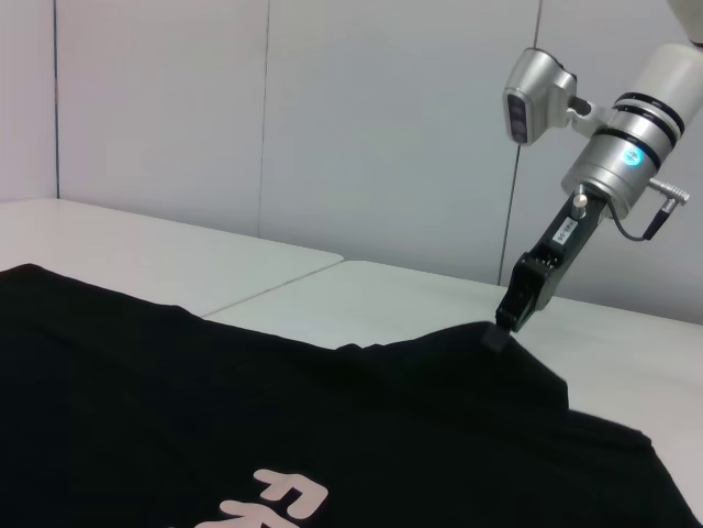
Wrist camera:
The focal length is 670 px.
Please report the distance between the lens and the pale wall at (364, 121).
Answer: ~0.90 m
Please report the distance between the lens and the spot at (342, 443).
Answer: ~0.42 m
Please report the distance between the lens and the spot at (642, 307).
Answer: ~0.81 m
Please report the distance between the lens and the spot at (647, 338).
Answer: ~0.70 m
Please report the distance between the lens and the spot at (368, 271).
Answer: ~0.87 m
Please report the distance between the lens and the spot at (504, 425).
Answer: ~0.46 m
